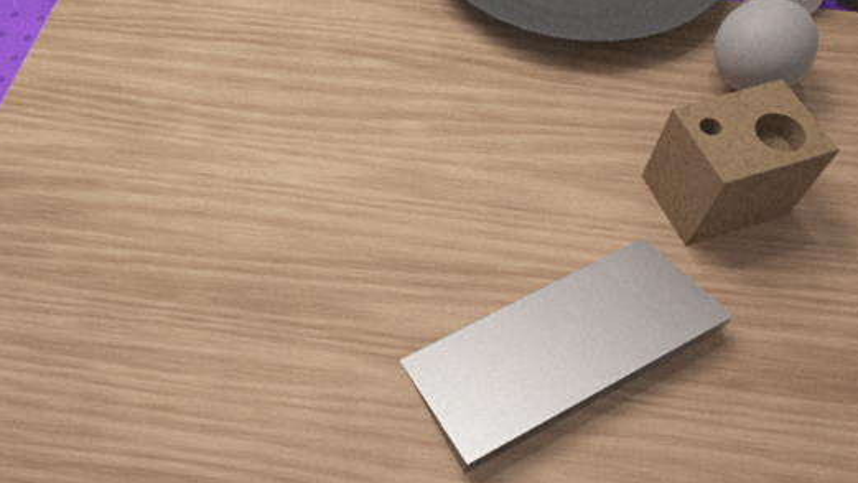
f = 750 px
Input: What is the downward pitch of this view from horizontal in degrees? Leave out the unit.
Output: 59
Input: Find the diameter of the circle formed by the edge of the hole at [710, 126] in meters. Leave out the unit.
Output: 0.01
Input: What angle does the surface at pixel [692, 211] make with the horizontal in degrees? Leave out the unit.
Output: 90
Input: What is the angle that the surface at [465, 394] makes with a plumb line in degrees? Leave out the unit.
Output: 74
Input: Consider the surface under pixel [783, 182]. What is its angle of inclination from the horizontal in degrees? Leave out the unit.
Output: 90
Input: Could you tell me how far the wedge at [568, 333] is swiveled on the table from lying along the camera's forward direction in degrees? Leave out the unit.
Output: 58
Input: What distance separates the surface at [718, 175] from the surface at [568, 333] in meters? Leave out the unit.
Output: 0.10
